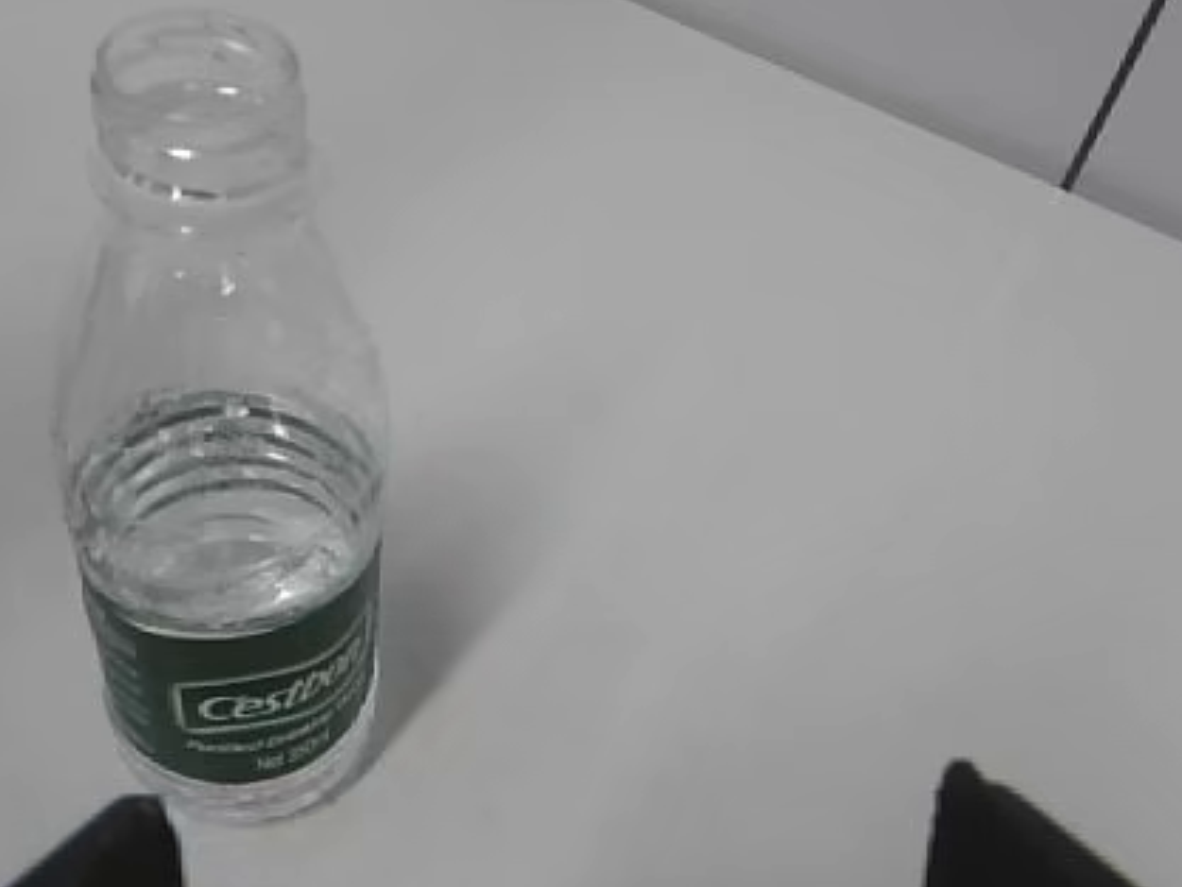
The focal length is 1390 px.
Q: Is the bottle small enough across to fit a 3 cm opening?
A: No
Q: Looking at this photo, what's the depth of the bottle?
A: 23.7 cm
